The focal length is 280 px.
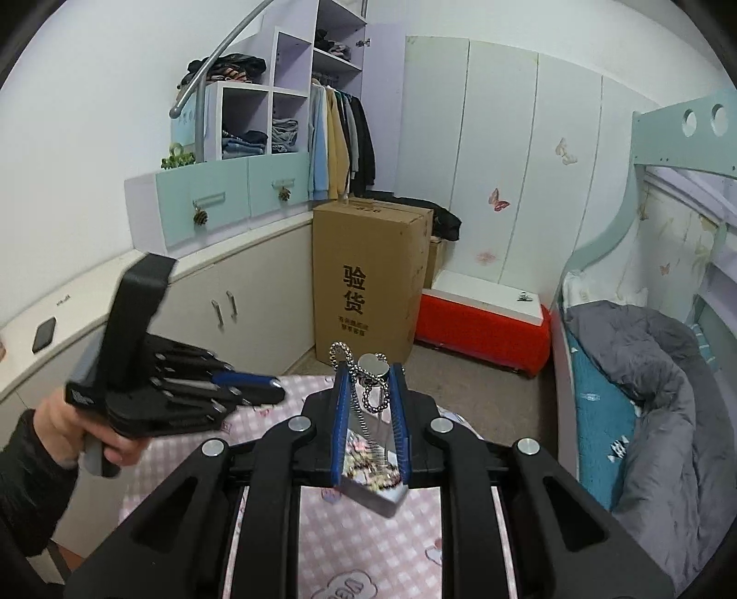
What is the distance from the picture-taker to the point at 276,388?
22.1cm

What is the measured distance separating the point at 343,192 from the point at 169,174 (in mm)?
860

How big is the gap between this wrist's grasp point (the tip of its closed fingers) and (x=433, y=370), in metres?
1.465

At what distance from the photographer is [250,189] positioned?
37.35 inches

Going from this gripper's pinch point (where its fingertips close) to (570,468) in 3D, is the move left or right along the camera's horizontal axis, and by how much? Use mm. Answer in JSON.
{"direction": "right", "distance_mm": 635}

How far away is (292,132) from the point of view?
110.1 cm

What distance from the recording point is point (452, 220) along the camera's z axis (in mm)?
1390

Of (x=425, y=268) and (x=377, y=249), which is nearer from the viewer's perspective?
(x=377, y=249)

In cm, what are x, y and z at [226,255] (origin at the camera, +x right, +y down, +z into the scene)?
(-46.0, -14.6, 84.0)

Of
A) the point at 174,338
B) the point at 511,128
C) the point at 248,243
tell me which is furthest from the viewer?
the point at 511,128

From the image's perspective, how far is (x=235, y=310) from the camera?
36.65 inches

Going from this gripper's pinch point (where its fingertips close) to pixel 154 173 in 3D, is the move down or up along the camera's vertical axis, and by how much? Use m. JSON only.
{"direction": "up", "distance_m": 0.412}

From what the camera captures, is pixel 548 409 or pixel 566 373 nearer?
pixel 566 373

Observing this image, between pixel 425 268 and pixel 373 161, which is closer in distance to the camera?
pixel 425 268

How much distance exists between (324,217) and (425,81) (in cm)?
105.0

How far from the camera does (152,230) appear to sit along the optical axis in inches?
28.28

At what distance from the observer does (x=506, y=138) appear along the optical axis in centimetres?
122.9

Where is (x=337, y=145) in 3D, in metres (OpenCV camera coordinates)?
(-0.140, -0.729, 1.203)

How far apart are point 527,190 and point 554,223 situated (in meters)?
0.241

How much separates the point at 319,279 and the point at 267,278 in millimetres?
289

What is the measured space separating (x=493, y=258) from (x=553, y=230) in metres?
0.418

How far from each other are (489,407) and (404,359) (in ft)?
1.709

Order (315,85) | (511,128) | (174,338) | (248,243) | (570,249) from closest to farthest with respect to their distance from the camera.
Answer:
(174,338), (248,243), (315,85), (511,128), (570,249)

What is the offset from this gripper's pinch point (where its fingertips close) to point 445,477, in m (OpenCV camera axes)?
(0.019, 0.010, -0.067)

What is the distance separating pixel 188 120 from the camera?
76.1 cm

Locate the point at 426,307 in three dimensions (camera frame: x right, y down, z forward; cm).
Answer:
(31.1, 3.6, 149.4)

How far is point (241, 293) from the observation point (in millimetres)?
943
